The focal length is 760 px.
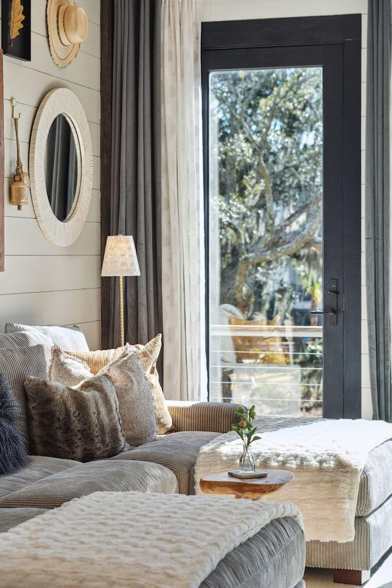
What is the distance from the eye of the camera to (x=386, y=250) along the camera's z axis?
14.3ft

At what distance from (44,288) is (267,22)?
2109 millimetres

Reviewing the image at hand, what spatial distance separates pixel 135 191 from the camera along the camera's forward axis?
470cm

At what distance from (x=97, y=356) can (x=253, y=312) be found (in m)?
1.45

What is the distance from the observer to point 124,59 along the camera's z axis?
15.4 ft

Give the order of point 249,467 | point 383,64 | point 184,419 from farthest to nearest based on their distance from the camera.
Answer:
point 383,64
point 184,419
point 249,467

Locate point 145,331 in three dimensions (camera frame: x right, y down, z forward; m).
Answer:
(-0.31, 0.23, 4.66)

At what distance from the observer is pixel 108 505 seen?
2.11 m

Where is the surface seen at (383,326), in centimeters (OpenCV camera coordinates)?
(108, 19, 438)

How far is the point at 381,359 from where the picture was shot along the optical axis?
14.4 feet

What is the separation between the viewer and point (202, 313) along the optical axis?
15.3 ft

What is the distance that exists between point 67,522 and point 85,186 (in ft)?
9.26

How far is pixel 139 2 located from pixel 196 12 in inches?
15.3

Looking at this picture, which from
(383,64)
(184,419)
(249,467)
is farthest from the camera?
(383,64)

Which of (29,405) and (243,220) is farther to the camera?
(243,220)

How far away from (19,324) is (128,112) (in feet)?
5.48

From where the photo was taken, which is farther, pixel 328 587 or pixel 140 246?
pixel 140 246

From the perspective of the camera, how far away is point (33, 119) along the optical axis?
395 centimetres

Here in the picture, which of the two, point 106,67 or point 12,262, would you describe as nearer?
point 12,262

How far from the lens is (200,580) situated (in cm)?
163

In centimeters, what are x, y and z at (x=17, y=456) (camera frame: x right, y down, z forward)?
(-66, 60, 280)

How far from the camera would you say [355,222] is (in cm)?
450

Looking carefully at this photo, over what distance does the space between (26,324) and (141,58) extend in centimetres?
188
